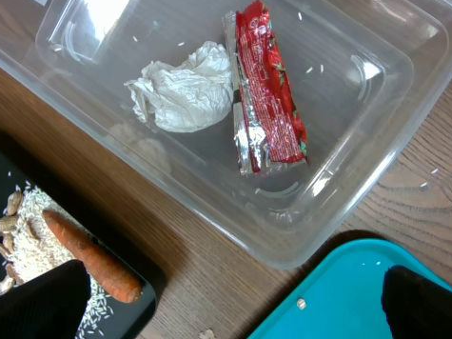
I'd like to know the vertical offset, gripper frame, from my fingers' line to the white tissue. up 1.7 cm
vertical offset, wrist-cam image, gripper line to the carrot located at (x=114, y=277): down 14.7 cm
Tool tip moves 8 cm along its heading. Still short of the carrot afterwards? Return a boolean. true
